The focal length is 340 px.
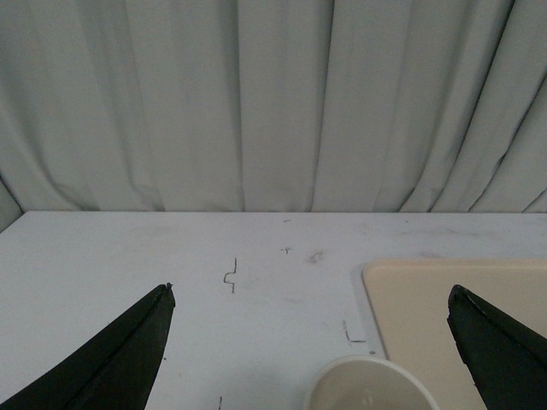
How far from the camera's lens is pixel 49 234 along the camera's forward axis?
0.562 metres

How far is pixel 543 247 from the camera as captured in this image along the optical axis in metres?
0.537

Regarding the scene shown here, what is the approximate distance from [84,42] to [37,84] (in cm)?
10.6

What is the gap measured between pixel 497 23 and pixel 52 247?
713 millimetres

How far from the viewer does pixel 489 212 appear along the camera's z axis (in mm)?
627

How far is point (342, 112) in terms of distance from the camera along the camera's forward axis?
1.609 ft

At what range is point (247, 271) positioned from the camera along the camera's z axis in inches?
19.14

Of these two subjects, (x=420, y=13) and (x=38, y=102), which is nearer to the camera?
(x=420, y=13)

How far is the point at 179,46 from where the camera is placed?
437 mm

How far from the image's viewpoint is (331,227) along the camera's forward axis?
58.1cm

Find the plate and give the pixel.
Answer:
(427, 307)

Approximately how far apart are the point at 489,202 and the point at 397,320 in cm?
34.4

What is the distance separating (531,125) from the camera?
1.654 ft

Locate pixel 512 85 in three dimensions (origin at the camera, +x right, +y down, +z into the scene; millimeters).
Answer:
(333, -173, 470)

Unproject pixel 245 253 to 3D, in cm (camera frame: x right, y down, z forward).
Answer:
(-4.2, 6.6, 52.1)

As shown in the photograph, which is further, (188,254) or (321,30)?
(188,254)

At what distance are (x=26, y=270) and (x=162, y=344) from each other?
514 millimetres

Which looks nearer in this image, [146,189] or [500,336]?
[500,336]
